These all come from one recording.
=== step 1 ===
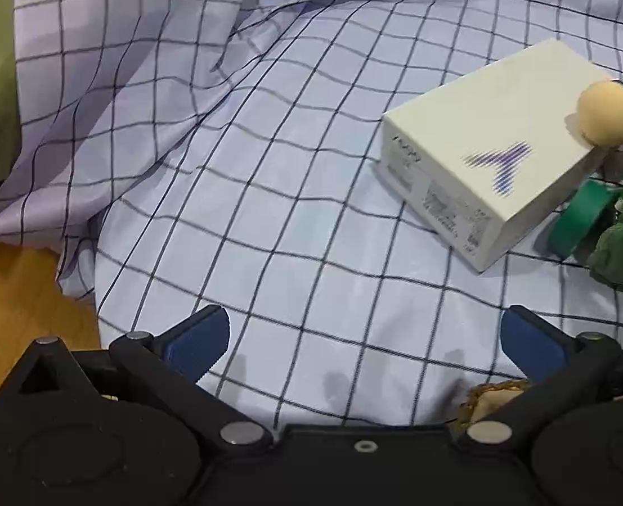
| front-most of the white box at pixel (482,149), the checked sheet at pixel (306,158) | white box |
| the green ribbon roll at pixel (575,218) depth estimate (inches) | 7 |
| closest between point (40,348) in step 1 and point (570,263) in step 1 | point (40,348) in step 1 |
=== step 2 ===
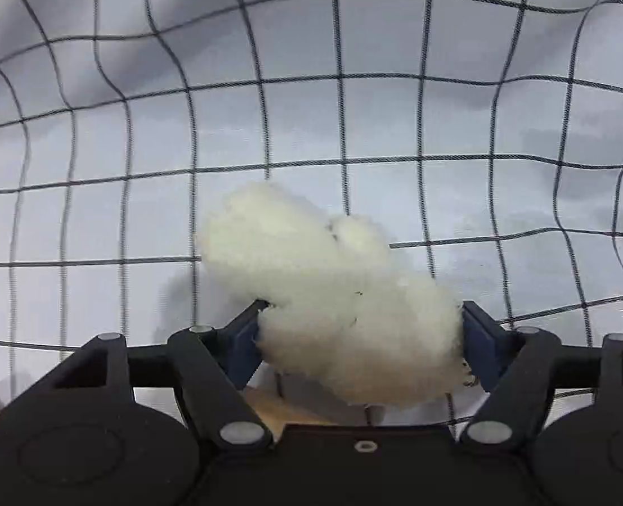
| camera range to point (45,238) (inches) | 6 |
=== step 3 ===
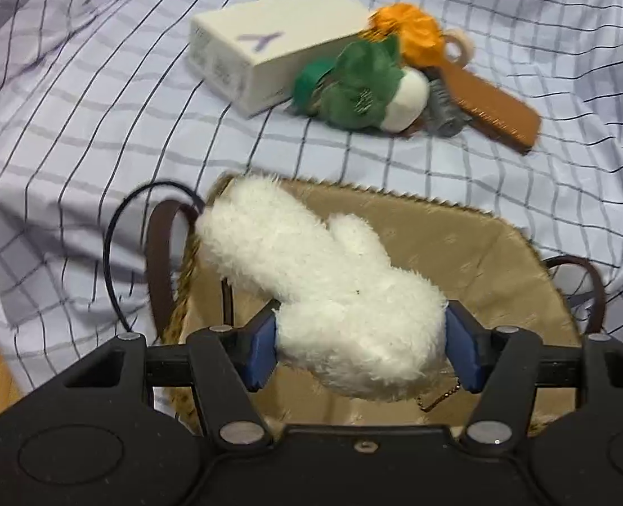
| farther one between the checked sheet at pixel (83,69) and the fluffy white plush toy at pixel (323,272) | checked sheet |
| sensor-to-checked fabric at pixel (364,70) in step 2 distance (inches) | 6 |
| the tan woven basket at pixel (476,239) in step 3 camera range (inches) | 12 |
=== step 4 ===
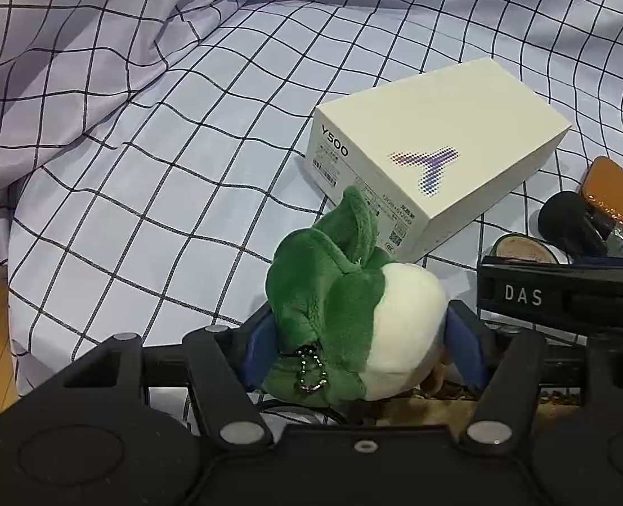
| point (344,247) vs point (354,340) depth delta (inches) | 1 |
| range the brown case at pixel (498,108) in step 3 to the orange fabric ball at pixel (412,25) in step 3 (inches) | 5 |
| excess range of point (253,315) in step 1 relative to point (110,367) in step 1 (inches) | 6 |
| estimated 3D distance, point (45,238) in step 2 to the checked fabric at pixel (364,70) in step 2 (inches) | 6 |
